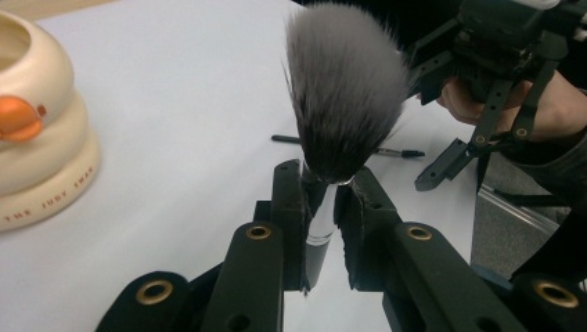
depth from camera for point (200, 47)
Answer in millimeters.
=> 367 mm
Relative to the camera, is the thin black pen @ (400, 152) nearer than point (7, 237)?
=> no
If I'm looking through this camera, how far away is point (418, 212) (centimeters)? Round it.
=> 28 cm
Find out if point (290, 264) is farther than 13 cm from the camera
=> no
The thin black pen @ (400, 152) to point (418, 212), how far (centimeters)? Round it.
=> 7 cm
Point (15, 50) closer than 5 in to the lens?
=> no
